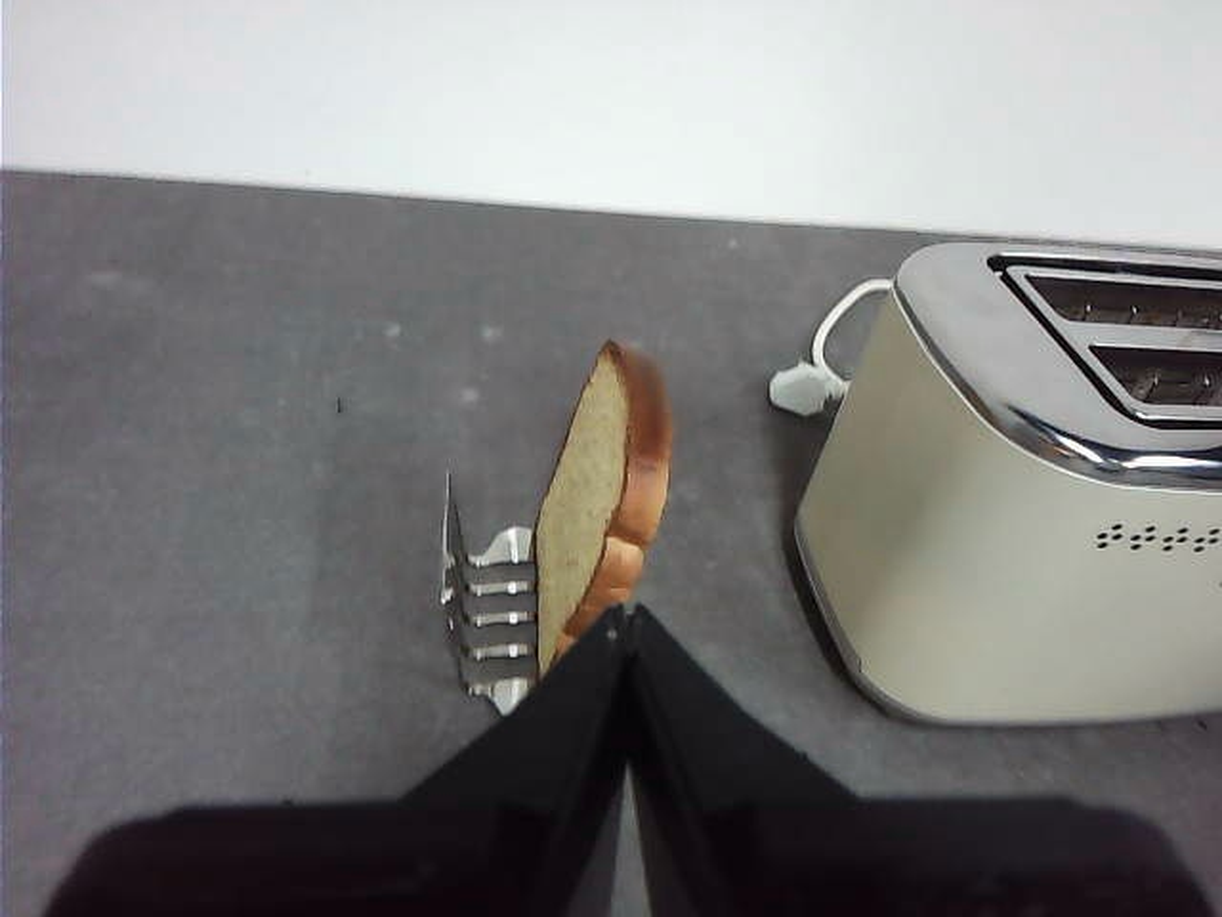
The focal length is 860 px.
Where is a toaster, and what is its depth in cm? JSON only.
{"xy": [974, 556], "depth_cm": 33.3}
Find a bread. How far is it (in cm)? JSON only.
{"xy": [600, 499], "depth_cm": 34.3}
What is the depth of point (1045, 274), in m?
0.38
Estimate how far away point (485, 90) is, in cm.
66.7
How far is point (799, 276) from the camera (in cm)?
71.8
